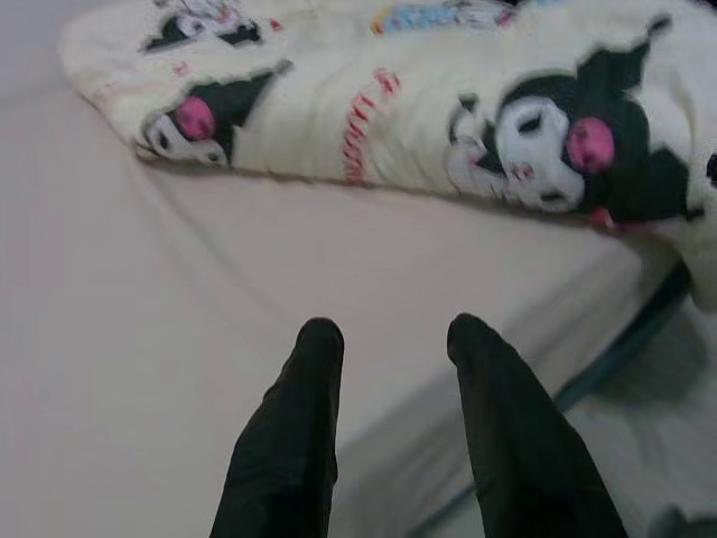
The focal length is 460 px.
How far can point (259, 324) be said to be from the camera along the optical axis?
398mm

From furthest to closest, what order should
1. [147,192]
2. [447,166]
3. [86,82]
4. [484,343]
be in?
[86,82] > [147,192] > [447,166] > [484,343]

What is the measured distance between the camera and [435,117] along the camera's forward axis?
0.415 meters

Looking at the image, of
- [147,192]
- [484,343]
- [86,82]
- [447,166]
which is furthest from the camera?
[86,82]

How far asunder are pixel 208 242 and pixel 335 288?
156 millimetres

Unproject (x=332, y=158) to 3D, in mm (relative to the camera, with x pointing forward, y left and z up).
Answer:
(473, 31, 116)

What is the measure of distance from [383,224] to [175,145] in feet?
0.846

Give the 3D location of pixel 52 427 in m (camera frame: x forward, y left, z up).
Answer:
(0.359, 0.244, -0.123)

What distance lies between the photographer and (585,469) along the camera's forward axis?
6.3 cm

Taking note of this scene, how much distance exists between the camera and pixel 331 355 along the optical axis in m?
0.089

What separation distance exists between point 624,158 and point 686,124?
0.046 metres

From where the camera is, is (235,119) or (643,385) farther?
(643,385)

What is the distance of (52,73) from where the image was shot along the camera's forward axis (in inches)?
32.20

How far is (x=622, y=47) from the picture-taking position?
15.40 inches

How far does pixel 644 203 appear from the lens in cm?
36.9

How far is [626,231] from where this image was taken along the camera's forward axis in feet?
1.330

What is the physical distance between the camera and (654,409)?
792mm

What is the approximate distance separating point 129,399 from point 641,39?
521 mm

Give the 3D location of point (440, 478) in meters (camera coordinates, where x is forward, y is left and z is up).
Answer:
(0.417, -0.072, -0.189)

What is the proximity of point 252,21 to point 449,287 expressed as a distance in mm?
603

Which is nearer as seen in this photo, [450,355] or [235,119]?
[450,355]

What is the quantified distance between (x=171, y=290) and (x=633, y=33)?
47.9 centimetres

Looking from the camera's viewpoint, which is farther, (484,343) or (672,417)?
(672,417)
